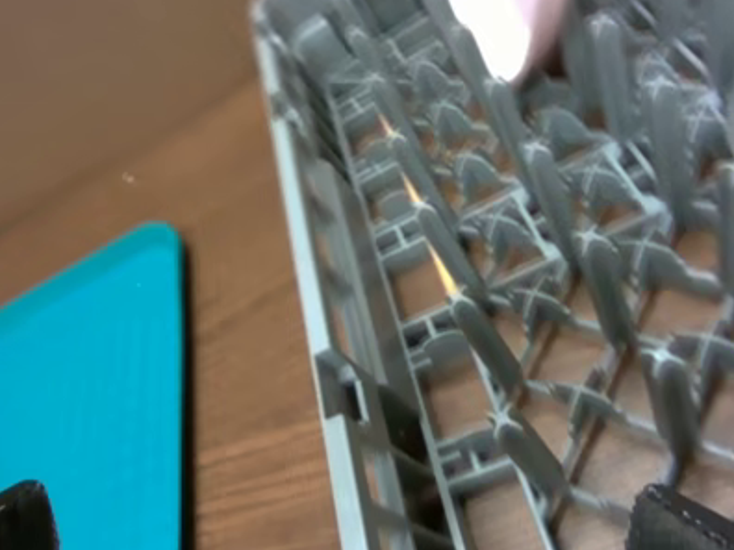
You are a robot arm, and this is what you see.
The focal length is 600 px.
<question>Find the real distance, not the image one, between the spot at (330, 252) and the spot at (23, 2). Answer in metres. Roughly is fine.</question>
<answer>0.41</answer>
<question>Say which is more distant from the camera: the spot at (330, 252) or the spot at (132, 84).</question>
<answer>spot at (132, 84)</answer>
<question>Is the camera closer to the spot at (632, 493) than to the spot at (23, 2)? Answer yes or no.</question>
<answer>yes</answer>
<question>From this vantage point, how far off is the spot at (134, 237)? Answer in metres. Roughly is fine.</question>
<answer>0.51</answer>
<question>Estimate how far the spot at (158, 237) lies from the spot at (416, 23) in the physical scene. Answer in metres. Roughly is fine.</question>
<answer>0.27</answer>
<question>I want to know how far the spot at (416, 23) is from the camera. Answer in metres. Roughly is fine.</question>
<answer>0.48</answer>
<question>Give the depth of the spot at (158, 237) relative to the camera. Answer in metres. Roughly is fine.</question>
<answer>0.50</answer>
